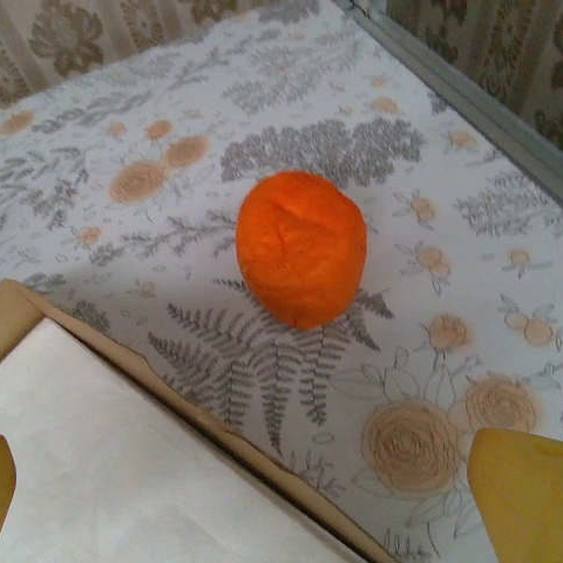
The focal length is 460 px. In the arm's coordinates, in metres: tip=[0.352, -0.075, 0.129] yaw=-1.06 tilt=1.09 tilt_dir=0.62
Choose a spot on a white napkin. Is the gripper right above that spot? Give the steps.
White napkin: at (119, 486)
Going straight down, the gripper lands at: (291, 523)
Error right in the image ≈ -0.068 m
Error up in the image ≈ 0.016 m
Image right, in the arm's axes = (cos(yaw), sin(yaw)) = (cos(-1.06), sin(-1.06)) = (0.489, -0.872)
Image up, in the arm's axes = (-sin(yaw), cos(yaw)) = (0.872, 0.489)
Move = error right × image right + error up × image up = -0.068 × (0.489, -0.872) + 0.016 × (0.872, 0.489) = (-0.019, 0.067) m
Target = tip + move = (0.352, -0.075) + (-0.019, 0.067) = (0.333, -0.008) m
Distance to move = √((-0.019)² + 0.067²) = 0.070 m
Lined up (within 0.02 m)? 0.070 ≥ 0.02, so no
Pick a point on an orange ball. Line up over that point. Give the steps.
Orange ball: at (300, 237)
Going straight down, the gripper lands at: (291, 523)
Error right in the image ≈ 0.017 m
Error up in the image ≈ 0.108 m
Image right, in the arm's axes = (cos(yaw), sin(yaw)) = (cos(-1.06), sin(-1.06)) = (0.489, -0.872)
Image up, in the arm's axes = (-sin(yaw), cos(yaw)) = (0.872, 0.489)
Move = error right × image right + error up × image up = 0.017 × (0.489, -0.872) + 0.108 × (0.872, 0.489) = (0.102, 0.038) m
Target = tip + move = (0.352, -0.075) + (0.102, 0.038) = (0.454, -0.037) m
Distance to move = √(0.102² + 0.038²) = 0.109 m
Already lined up (within 0.02 m)? 0.109 ≥ 0.02, so no
